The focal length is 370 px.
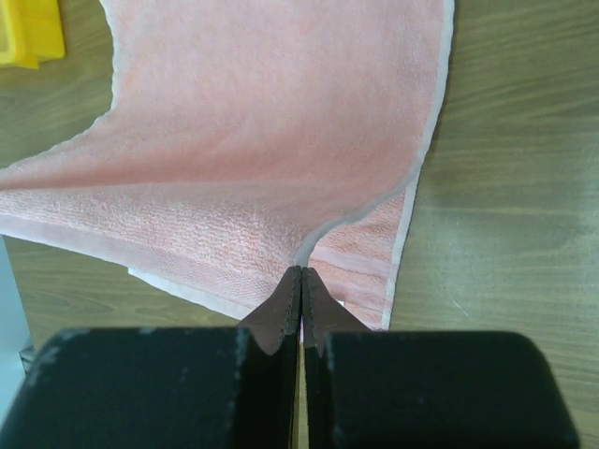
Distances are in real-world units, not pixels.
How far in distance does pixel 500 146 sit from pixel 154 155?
0.29 metres

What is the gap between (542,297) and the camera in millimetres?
251

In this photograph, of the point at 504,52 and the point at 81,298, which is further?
the point at 81,298

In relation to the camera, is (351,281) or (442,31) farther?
(351,281)

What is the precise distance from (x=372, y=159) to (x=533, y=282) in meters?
0.14

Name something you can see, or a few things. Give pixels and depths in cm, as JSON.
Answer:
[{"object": "cloth", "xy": [262, 112], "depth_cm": 31.2}]

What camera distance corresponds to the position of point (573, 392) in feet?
0.84

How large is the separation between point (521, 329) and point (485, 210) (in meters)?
0.09

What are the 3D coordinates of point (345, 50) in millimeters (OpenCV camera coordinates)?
(28, -117, 272)

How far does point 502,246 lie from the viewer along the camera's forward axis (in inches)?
10.11

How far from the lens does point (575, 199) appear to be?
0.753 ft

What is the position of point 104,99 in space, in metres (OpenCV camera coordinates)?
(-0.244, -0.132, 0.440)

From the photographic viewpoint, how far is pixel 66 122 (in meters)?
0.49

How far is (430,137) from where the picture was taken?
262 mm

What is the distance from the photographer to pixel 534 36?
22.2cm

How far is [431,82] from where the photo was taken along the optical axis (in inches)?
10.03

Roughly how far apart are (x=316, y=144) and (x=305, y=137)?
0.038 ft

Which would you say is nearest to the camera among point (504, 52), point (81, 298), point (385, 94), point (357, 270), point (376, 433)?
point (376, 433)
